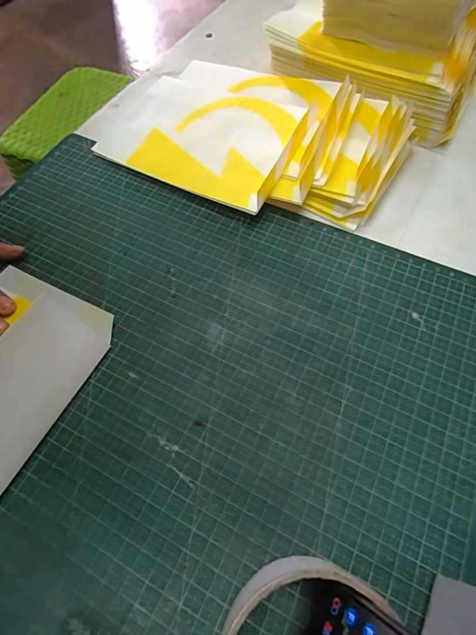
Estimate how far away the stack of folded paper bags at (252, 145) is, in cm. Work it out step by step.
Edge pixels: (115, 121), (402, 164)
Physical span ≈ 26.2 cm
Apparent span = sqrt((402 - 115)^2 + (164 - 121)^2) = 290 px
Focal length ≈ 380 px
Distance from the camera = focal length * physical span / apparent span = 380 * 26.2 / 290 = 34.3 cm
